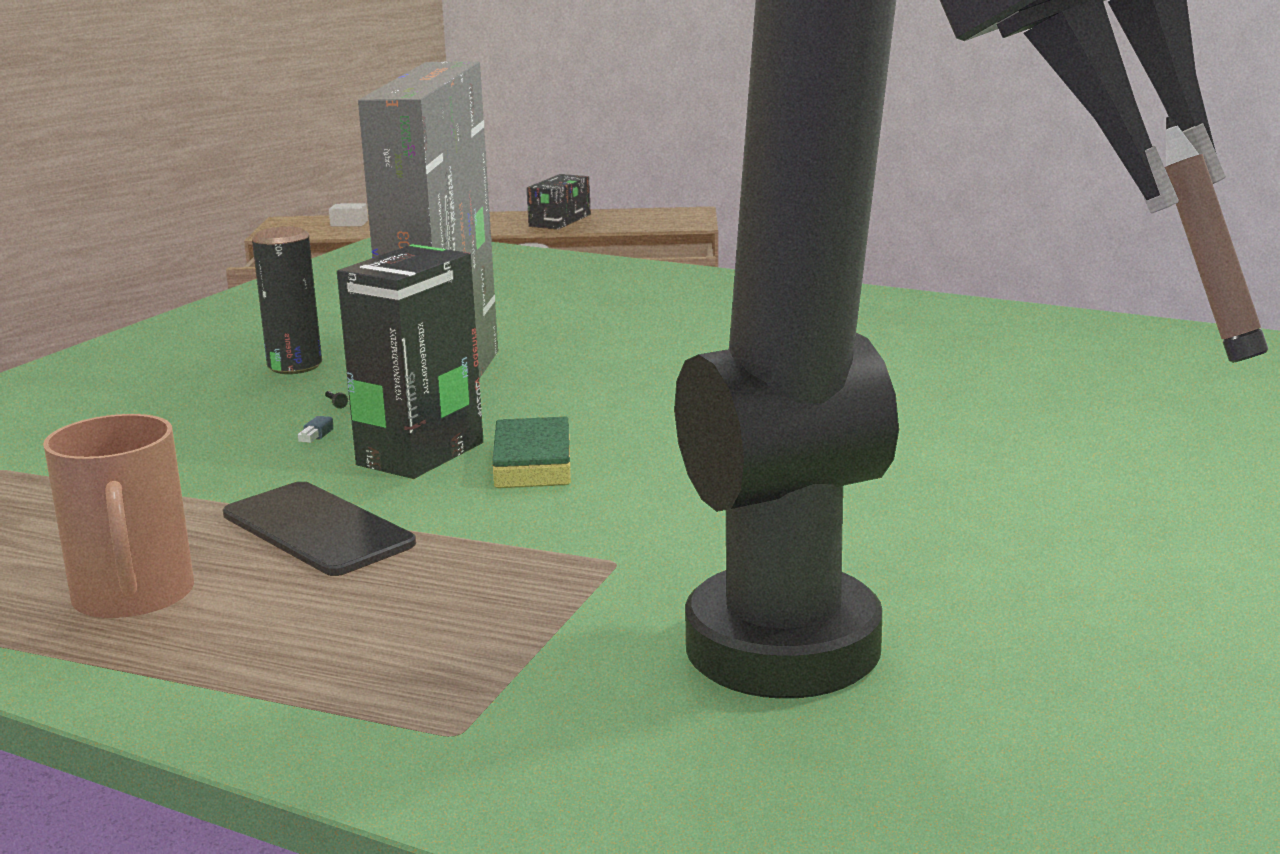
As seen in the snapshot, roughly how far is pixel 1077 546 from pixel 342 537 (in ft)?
1.717

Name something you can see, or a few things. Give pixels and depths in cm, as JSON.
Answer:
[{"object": "mug", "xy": [120, 514], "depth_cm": 99.4}, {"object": "phone", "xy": [319, 528], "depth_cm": 115.5}]

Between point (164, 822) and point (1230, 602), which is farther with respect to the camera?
point (164, 822)

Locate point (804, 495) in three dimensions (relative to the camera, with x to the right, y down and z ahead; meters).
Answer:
(0.095, 0.039, 0.907)

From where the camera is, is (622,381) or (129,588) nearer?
(129,588)

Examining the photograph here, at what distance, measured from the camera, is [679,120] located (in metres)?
4.147

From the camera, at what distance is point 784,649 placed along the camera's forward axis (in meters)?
0.915

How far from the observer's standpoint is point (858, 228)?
0.842 meters

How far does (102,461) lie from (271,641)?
0.518 feet

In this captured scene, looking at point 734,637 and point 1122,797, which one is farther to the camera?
point 734,637

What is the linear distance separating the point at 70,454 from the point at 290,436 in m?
0.301

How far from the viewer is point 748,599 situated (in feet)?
3.081

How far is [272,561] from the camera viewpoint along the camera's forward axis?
1.124 metres

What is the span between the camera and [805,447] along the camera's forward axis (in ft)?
2.894

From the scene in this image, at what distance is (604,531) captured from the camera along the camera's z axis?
1.156 m

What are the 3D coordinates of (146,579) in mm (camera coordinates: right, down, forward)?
(-327, 101, 1046)

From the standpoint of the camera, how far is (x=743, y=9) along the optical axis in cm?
388.5

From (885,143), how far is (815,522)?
2895mm
